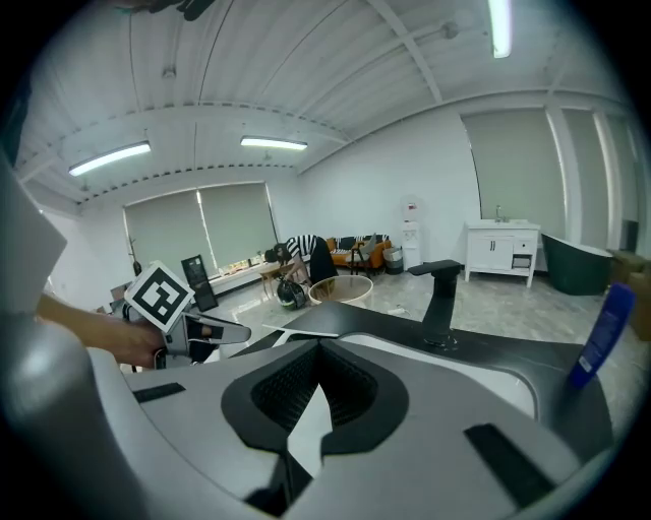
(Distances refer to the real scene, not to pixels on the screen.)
The point at (194,233) from the point at (280,305), distance? Roughly is fine.
2.5 metres
Tell me if the point at (194,233) is beyond 4.1 metres from the camera. Write 1 for yes and 0 for no.
0
What's the depth of the point at (280,305) in this frame? Roughly is fine.
2.2 metres
How far does the point at (455,202) lie from the point of view of this shot? Roughly is fine.
1.8 metres
Tell me if the point at (410,278) is beyond 1 metre from the camera. Write 1 for yes and 0 for no.
1
What's the distance from my viewpoint to the point at (294,322)? Roughly is fine.
0.5 metres
